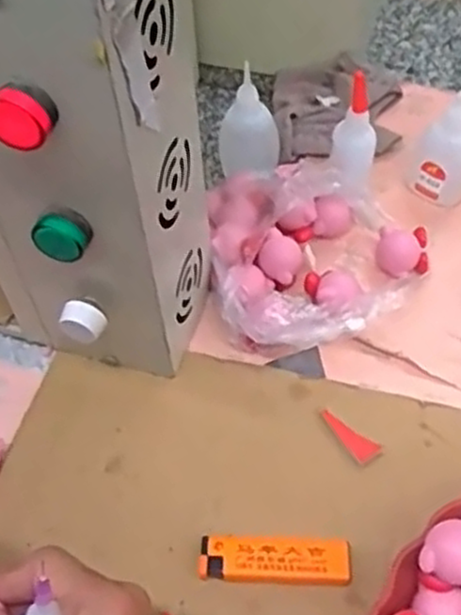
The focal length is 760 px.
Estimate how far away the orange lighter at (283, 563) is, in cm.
40.6
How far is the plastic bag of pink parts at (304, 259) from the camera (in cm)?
49.7
